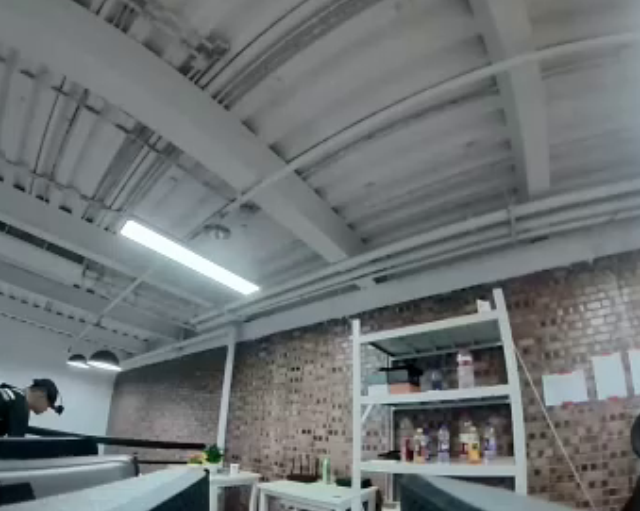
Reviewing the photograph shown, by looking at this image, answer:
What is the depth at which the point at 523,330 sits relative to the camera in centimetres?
183.7

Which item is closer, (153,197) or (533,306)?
(533,306)

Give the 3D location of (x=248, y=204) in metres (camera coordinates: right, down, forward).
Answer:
(-0.592, -0.439, 2.412)

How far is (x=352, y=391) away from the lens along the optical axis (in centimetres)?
235.9

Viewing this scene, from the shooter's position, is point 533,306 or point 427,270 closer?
point 533,306

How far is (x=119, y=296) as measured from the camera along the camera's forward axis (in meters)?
2.889

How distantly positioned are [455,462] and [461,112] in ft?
6.805

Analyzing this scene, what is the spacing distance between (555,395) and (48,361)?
7.981m

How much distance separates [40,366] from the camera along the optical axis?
410.4 centimetres

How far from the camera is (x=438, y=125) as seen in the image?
1.804 meters

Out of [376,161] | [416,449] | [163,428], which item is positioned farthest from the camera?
[163,428]

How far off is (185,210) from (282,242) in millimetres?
943

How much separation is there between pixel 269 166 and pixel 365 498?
8.127 feet

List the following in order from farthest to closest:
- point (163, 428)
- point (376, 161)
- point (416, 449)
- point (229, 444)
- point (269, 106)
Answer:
point (163, 428) → point (229, 444) → point (376, 161) → point (269, 106) → point (416, 449)

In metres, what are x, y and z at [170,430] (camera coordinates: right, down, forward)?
(-2.408, 2.687, 3.599)

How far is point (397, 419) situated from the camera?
78.61 inches

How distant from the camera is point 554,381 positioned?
153.3 centimetres

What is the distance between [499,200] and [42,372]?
7940 mm

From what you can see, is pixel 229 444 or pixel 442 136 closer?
pixel 442 136

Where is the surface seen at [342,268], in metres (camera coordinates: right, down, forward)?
(0.195, 0.110, 2.477)

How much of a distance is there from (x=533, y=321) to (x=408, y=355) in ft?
3.302

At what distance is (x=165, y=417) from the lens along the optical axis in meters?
3.830

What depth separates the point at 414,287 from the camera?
2551 mm
